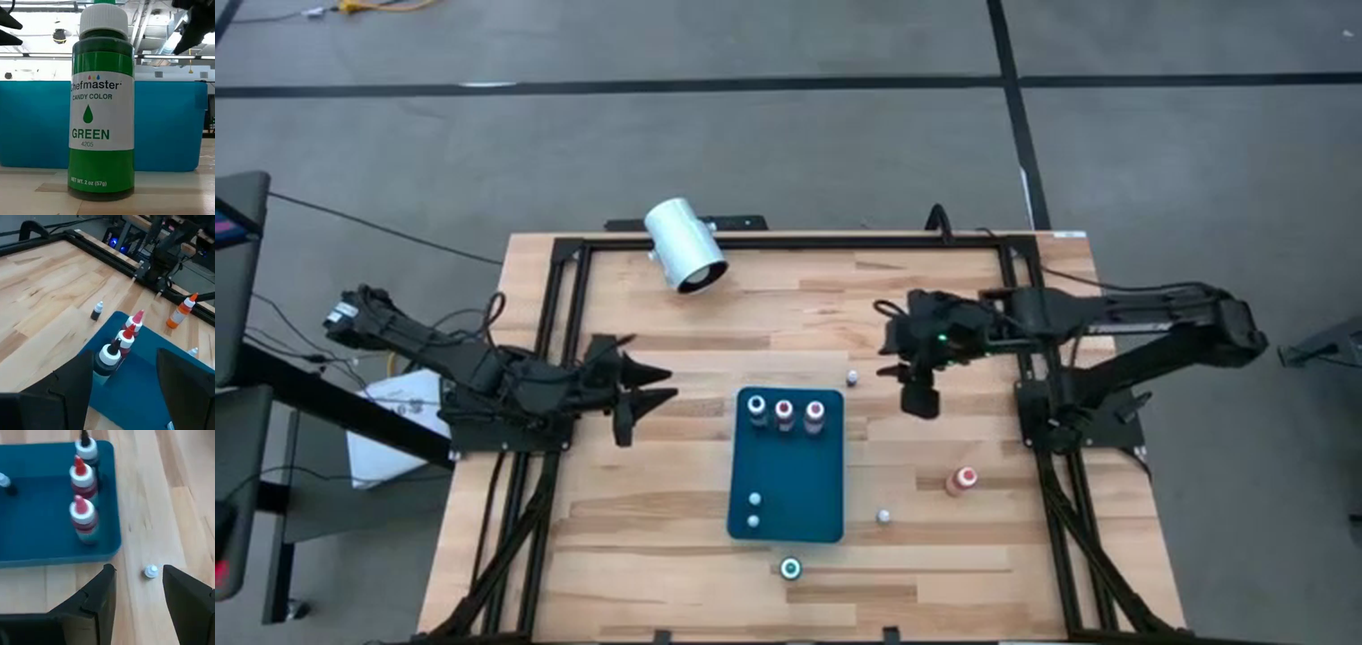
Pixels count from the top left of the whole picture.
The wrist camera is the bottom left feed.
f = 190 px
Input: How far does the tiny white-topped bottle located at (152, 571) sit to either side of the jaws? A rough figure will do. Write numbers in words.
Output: Right: three centimetres.
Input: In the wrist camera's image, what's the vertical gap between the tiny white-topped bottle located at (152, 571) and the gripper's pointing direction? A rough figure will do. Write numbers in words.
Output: Down: eight centimetres.
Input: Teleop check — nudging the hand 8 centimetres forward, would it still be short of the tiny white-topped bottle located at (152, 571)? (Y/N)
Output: Y.
